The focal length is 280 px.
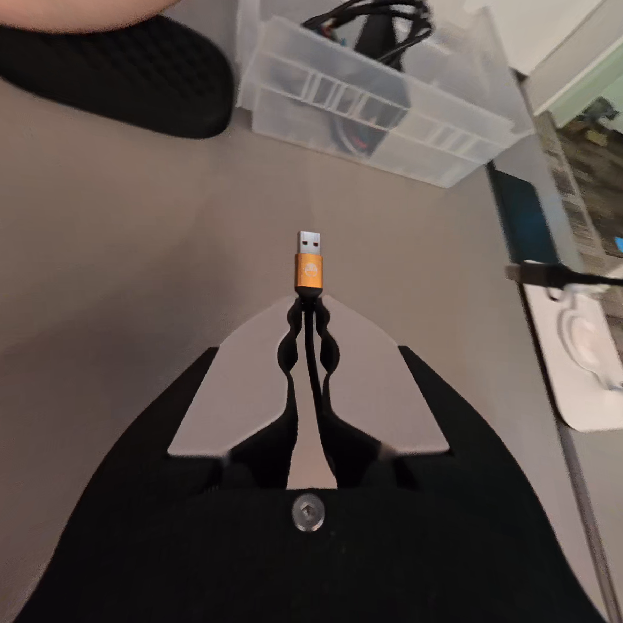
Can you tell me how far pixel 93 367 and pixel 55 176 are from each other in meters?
0.15

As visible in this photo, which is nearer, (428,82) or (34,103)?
(34,103)

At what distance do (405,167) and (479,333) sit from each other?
21.6 cm

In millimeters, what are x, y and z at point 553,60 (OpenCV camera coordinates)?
(2068, -2136, 2430)

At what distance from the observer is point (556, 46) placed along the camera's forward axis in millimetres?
2406

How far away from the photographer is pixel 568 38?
2.34m

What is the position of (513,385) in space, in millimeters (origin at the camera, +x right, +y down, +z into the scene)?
(229, 85, 316)

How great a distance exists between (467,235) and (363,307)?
206 mm

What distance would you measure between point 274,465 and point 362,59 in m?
0.32

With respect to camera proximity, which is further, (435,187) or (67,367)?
(435,187)

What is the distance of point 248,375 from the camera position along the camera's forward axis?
8.4cm

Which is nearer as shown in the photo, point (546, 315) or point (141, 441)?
point (141, 441)

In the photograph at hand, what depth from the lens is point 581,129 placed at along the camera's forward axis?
2862mm

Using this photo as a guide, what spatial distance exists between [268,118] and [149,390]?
0.27m

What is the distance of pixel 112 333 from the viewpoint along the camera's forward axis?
0.19m

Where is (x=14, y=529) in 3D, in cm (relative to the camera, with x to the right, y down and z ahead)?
(-15.6, 11.5, 14.6)

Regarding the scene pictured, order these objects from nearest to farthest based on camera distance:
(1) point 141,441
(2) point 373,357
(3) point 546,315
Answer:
1. (1) point 141,441
2. (2) point 373,357
3. (3) point 546,315

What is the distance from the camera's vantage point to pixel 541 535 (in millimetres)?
50

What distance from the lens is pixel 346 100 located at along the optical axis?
259mm

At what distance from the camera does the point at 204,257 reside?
232 millimetres

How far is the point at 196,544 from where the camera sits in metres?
0.05

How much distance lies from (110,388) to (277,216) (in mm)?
194

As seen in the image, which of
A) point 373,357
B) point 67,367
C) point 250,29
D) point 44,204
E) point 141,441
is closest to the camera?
point 141,441
